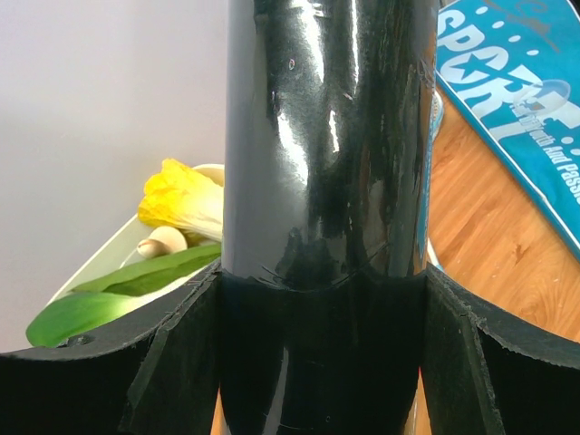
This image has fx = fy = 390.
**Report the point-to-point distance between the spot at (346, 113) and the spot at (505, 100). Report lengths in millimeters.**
529 mm

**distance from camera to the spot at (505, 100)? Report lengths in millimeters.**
518 mm

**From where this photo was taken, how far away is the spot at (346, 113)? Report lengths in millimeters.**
95 mm

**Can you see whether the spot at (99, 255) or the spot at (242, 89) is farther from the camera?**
the spot at (99, 255)

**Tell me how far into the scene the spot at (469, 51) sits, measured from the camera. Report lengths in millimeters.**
638 mm

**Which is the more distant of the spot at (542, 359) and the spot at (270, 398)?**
the spot at (270, 398)

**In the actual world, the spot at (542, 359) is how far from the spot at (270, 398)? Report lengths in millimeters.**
71 mm

